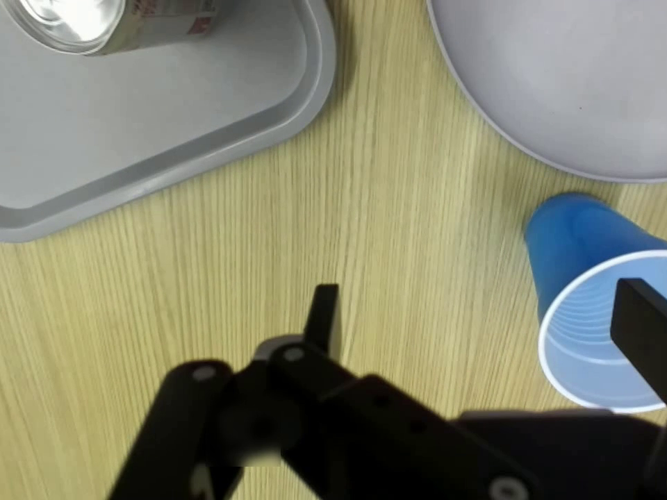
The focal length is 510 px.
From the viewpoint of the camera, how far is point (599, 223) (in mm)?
257

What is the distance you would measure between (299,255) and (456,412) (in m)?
0.19

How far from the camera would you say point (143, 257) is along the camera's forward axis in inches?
15.34

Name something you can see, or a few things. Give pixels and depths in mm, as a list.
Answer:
- cup (575, 235): 257 mm

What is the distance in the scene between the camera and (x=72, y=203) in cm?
36.2

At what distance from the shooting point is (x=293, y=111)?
12.14 inches

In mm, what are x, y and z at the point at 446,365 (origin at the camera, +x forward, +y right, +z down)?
(391, 88, 91)

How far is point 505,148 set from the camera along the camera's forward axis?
311 mm

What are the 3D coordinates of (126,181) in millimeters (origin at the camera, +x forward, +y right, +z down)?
(349, -136, -45)

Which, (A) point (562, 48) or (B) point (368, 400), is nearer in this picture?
(B) point (368, 400)

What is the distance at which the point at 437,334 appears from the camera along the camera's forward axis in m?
0.38

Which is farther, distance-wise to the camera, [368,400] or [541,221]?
[541,221]

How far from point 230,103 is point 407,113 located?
0.11 metres

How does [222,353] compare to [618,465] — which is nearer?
[618,465]

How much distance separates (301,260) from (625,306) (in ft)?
0.83

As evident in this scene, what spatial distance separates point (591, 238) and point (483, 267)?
0.11 meters

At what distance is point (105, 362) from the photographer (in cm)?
44.2

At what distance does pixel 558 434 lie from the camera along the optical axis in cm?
8.5
